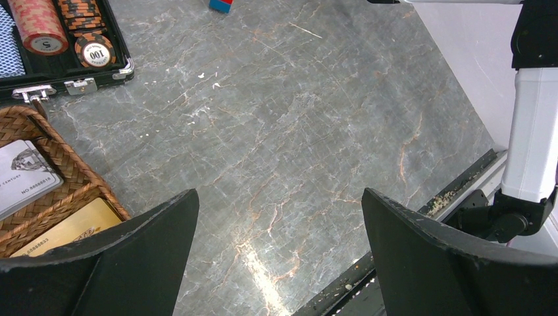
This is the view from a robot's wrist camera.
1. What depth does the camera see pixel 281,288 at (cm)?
~37.2 cm.
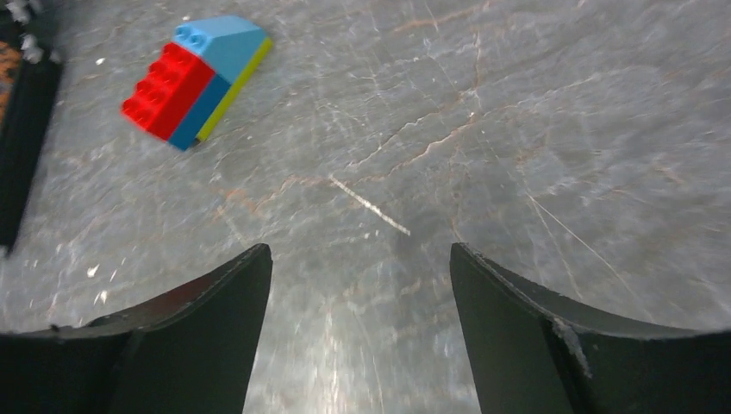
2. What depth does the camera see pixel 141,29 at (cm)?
~34.8 cm.
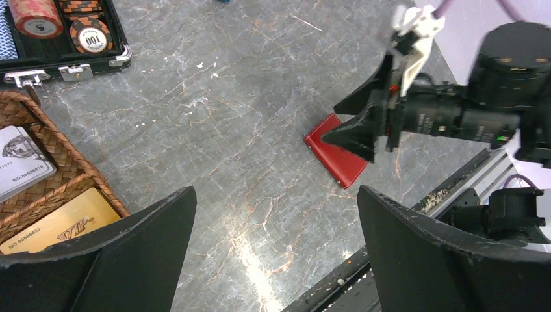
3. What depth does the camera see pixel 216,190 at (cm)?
~36.6 cm.
